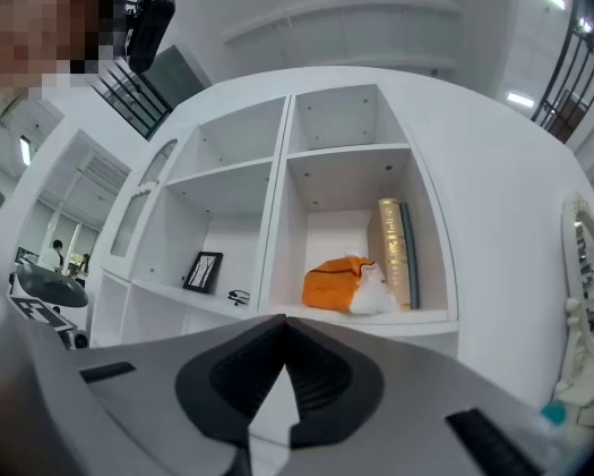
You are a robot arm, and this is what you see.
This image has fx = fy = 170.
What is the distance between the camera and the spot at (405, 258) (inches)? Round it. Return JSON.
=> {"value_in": 11}
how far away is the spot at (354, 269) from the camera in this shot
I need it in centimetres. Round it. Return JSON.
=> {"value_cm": 23}
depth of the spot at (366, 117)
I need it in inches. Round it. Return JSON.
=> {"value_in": 19}
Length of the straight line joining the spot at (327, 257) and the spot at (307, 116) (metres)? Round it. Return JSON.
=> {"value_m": 0.47}
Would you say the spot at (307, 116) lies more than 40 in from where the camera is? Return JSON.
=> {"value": false}
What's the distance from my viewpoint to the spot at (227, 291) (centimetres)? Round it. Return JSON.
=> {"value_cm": 51}
